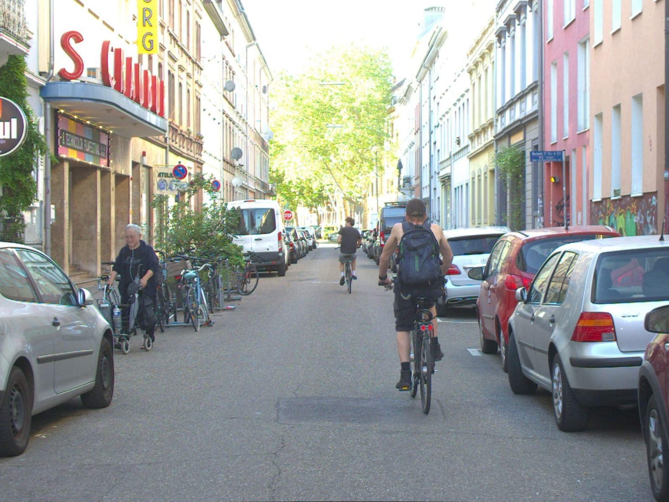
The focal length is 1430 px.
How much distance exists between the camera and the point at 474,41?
65643 mm

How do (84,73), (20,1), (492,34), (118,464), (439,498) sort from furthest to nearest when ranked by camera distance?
(492,34) > (84,73) > (20,1) > (118,464) > (439,498)

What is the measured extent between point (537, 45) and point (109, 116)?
15.6 m

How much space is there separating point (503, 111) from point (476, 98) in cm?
1203

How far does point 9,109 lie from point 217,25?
144 ft

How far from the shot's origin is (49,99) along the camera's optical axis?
97.8 ft

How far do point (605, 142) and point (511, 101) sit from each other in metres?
20.3

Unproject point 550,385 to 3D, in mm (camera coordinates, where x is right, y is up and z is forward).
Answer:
(1781, -1101, 11780)

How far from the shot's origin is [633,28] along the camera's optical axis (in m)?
27.5

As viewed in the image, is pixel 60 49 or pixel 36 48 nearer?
pixel 36 48

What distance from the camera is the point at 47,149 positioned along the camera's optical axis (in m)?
26.5

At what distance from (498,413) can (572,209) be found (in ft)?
85.9

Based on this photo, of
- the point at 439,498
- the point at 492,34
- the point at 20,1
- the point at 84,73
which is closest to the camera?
the point at 439,498

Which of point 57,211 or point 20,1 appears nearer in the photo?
point 20,1

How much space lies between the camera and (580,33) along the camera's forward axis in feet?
115

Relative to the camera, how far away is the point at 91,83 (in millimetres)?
33548

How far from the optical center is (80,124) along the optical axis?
106ft

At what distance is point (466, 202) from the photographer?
69.6 m

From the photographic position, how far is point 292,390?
1354 cm

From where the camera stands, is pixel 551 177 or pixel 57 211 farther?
pixel 551 177

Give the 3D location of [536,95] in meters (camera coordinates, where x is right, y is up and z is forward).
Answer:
(6.06, 4.64, 43.03)

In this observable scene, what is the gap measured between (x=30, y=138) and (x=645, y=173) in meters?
11.1

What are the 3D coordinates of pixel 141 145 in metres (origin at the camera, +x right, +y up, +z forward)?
(-5.60, 3.04, 41.60)
